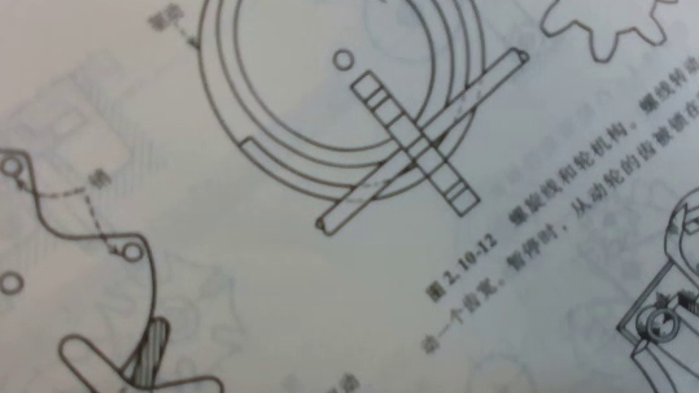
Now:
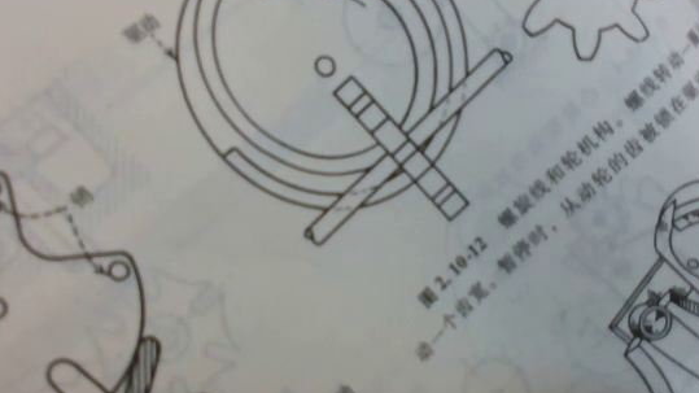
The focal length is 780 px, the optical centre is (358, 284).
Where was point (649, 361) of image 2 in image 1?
[655, 363]
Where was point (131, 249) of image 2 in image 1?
[145, 232]
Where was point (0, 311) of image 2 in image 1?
[16, 286]
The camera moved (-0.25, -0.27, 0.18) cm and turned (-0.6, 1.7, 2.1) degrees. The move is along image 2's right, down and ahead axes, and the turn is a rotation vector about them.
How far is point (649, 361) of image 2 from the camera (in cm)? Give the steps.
In image 1: (655, 363)
Lens distortion: small
Without the rotation = (655, 363) rotated by (0.6, -1.7, -2.1) degrees = (631, 344)
Disparity in x = 631 − 649 = -18 px
Pixels from centre = 631 − 358 = 273 px
Depth = (focal length × move right − pixels from centre × move ahead) ÷ disparity = (780 × (-0.25) − 273 × 0.18) ÷ (-18) = (-195 − 49.14) ÷ (-18) = -244.14 ÷ (-18) = 13.6 cm
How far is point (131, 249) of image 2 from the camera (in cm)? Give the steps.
In image 1: (145, 232)
Lens distortion: small
Without the rotation = (145, 232) rotated by (0.6, -1.7, -2.1) degrees = (118, 232)
Disparity in y = 232 − 249 = -17 px
Pixels from centre = 232 − 284 = -52 px
Depth = (focal length × move down − pixels from centre × move ahead) ÷ disparity = (780 × (-0.27) − (-52) × 0.18) ÷ (-17) = (-210.6 − (-9.36)) ÷ (-17) = -201.24 ÷ (-17) = 11.8 cm
